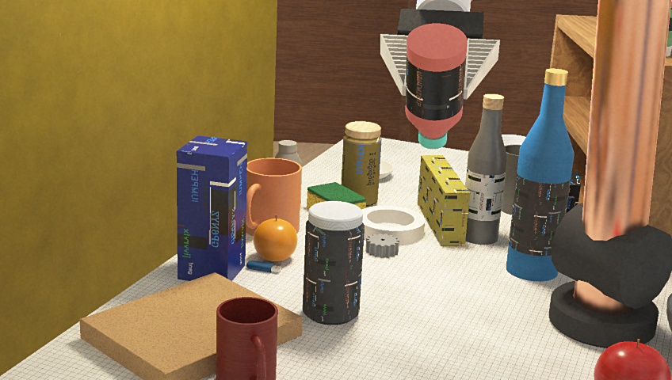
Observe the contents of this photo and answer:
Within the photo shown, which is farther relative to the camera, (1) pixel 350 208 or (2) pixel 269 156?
(2) pixel 269 156

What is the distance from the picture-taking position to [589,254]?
1.22m

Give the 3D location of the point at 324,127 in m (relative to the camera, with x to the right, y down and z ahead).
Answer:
(-0.057, -0.315, 4.891)

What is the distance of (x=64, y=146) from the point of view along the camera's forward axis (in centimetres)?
145.6

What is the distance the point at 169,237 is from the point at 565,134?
30.82 inches

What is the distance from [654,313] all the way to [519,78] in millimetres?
3647

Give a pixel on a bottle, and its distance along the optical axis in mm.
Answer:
(435, 81), 950 mm

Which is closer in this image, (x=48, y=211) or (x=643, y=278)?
(x=643, y=278)

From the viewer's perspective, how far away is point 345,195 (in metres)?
1.60

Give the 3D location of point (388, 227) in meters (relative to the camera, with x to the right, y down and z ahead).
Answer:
(0.082, 0.058, 1.516)

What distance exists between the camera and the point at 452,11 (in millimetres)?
1074

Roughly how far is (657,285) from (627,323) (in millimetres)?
64

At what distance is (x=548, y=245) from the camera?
139.4cm

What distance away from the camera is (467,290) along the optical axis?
137.1cm

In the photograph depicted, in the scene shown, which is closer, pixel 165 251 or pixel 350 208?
pixel 350 208

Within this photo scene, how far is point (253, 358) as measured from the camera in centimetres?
106.9

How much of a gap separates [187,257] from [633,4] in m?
0.67

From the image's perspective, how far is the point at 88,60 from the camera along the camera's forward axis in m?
1.48
